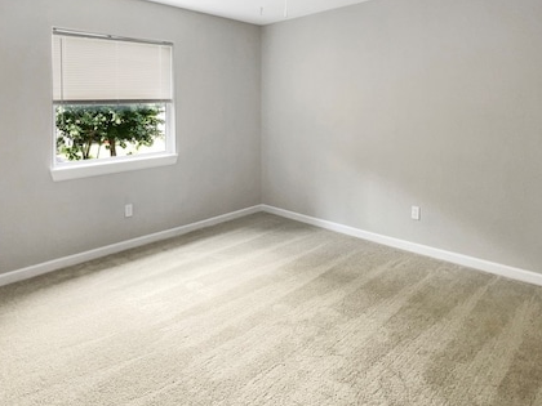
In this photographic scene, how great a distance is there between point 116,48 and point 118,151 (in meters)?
1.01

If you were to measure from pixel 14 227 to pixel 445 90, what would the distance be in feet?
12.7

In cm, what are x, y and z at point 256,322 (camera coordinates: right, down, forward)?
(-10, 78, 272)

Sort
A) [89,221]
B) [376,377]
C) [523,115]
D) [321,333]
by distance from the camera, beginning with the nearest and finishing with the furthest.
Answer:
[376,377], [321,333], [523,115], [89,221]

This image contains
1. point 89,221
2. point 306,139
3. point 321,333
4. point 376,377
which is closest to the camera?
point 376,377

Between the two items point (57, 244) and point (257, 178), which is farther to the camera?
point (257, 178)

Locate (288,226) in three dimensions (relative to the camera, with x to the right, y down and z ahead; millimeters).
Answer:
(210, 266, 4860)

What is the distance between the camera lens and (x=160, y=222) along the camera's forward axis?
14.4ft

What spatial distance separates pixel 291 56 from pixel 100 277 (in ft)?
10.6

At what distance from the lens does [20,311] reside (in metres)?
2.89

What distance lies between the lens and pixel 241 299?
304 cm

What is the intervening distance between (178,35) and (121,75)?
81 cm

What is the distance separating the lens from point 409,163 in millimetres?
3901

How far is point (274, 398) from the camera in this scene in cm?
203

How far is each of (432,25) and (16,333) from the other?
4019 millimetres

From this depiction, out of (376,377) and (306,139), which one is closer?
(376,377)

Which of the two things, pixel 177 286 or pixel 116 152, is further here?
pixel 116 152

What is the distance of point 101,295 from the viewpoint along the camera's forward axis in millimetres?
3104

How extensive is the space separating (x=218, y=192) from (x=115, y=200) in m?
1.34

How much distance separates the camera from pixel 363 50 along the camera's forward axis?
13.3ft

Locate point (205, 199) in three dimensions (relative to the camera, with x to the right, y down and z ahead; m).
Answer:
(-0.78, -0.06, 4.82)

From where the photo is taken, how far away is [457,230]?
3.67 m

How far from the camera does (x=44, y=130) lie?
3368 millimetres
